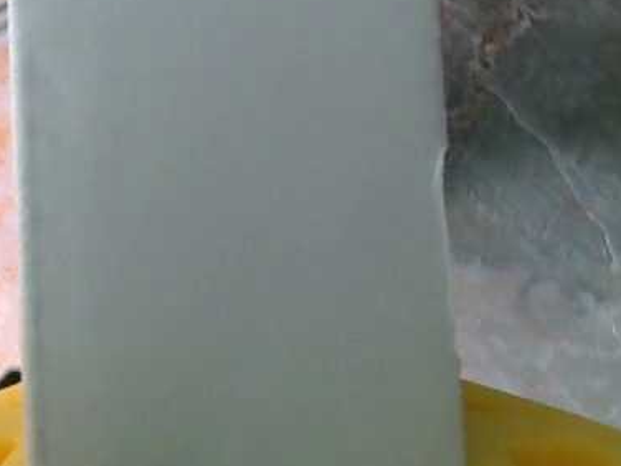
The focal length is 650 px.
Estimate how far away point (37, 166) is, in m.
0.061
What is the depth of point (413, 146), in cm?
6.3
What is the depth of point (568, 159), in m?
0.107
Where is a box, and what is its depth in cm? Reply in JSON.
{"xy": [232, 261], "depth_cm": 6.1}
